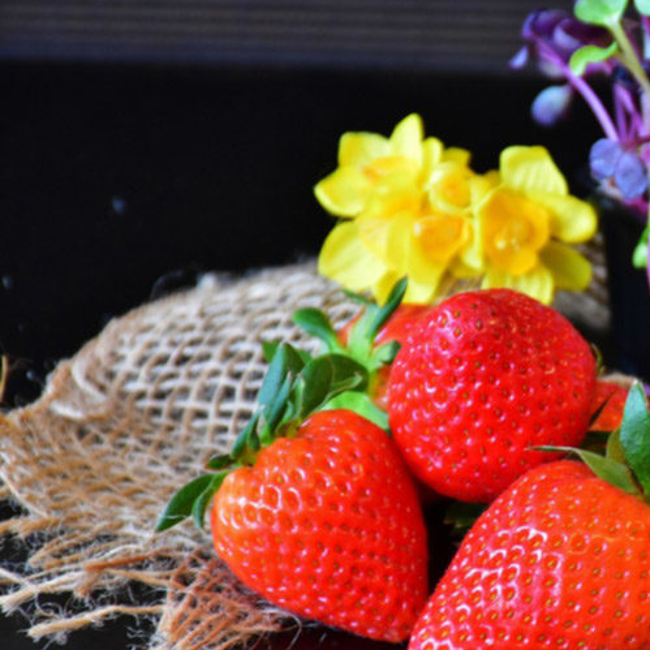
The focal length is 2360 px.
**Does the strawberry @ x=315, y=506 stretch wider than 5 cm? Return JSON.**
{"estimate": false}

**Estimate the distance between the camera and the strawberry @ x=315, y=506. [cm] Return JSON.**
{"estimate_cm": 39.1}

